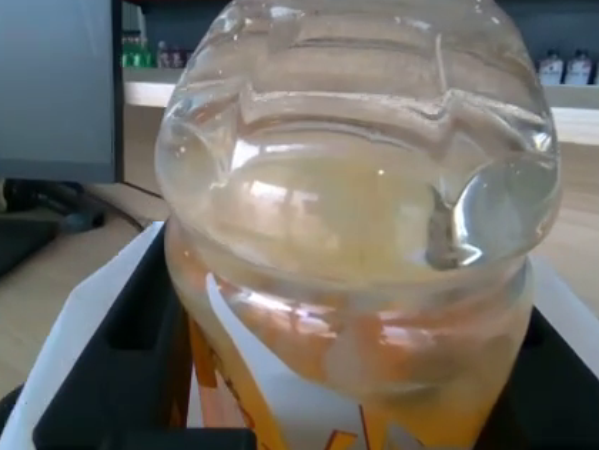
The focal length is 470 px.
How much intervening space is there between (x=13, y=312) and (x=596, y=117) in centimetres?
42.3

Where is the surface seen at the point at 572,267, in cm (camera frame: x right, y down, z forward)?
(21.4, 3.4, 37.5)

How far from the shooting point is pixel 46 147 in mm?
368

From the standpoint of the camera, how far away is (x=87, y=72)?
0.36 metres

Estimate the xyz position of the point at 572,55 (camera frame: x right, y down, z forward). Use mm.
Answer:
(893, -556, 1563)

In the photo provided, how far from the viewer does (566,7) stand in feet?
5.12

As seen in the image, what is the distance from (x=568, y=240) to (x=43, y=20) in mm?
448

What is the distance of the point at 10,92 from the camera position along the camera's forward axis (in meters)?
0.37

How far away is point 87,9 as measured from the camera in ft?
1.17

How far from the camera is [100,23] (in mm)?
355

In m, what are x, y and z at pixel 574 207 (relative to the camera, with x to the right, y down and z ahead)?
(0.206, -0.013, 0.359)

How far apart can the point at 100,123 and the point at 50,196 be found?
9.54 inches

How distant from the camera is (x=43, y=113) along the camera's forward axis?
1.200ft

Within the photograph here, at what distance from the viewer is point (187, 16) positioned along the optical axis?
1.90 meters

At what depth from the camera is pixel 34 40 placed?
0.36m

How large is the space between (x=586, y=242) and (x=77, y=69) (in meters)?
0.42
